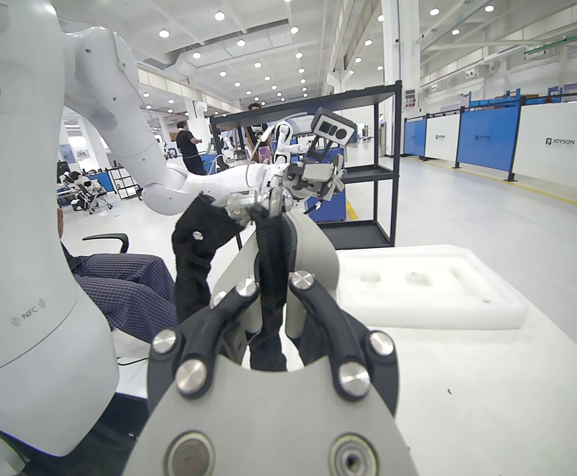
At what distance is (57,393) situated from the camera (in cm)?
24.1

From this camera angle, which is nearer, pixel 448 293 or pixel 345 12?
pixel 448 293

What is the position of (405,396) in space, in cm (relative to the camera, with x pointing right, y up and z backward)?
(16.8, -22.0, -26.9)

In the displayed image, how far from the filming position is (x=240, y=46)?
5.274 metres

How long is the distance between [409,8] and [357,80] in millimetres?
2596

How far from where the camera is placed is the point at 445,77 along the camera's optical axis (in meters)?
4.462

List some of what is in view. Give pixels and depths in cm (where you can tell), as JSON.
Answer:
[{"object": "cable", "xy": [194, 257]}, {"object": "tray", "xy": [432, 288], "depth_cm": 39.2}]

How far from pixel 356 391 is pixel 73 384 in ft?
1.284

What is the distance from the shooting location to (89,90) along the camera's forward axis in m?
0.316

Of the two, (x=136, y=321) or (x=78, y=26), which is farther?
(x=78, y=26)

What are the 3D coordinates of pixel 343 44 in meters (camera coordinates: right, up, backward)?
(1.601, 4.602, -5.056)

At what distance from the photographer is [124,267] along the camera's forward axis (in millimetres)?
901

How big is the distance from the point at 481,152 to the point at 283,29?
16.179 feet

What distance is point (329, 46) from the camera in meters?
5.372

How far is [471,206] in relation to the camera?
2.062m

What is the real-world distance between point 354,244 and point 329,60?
650.6 centimetres

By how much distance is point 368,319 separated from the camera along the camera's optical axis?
1.252 ft

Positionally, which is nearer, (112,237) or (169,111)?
(112,237)
